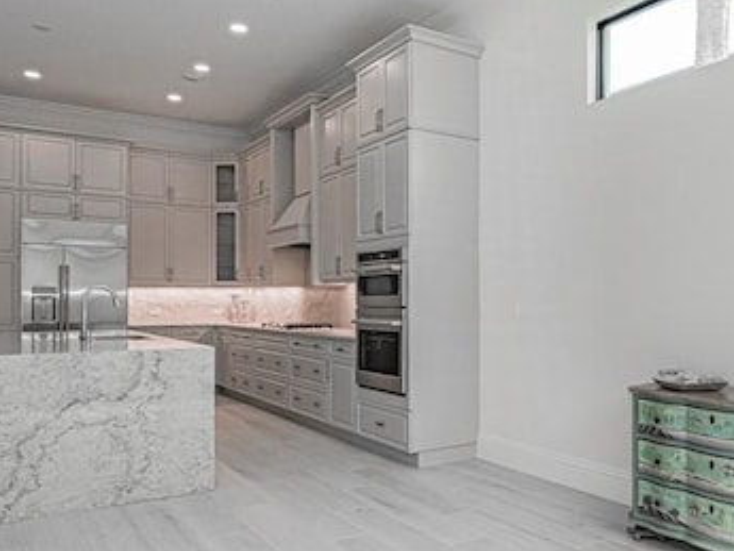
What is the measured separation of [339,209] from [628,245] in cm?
274

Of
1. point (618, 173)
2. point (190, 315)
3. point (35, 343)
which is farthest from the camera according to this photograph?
point (190, 315)

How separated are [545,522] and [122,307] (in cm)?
532

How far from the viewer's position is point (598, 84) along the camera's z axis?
3859 millimetres

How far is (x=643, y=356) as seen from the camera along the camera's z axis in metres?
3.43

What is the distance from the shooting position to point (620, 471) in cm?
352

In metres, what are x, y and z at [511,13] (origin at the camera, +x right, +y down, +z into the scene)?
(0.95, -1.70, 4.47)

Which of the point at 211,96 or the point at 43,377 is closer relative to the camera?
the point at 43,377

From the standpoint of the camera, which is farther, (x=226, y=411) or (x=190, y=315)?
(x=190, y=315)

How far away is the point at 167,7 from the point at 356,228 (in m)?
1.97

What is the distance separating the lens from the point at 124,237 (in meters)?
7.57

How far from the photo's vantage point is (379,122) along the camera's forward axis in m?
4.88

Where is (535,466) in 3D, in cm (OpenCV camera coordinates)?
(102, 116, 411)

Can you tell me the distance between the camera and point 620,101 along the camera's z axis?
361 centimetres

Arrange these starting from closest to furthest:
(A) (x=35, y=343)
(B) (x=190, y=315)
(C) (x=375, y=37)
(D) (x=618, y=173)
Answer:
1. (D) (x=618, y=173)
2. (A) (x=35, y=343)
3. (C) (x=375, y=37)
4. (B) (x=190, y=315)

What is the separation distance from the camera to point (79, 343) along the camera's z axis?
176 inches

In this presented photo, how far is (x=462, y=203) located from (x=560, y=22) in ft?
4.27

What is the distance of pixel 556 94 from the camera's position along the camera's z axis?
4085 mm

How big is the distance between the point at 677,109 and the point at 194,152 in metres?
6.17

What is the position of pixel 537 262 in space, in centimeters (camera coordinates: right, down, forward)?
(105, -8, 418)

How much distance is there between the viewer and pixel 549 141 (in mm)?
4118

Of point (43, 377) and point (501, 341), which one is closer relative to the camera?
point (43, 377)

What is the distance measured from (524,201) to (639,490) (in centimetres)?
198
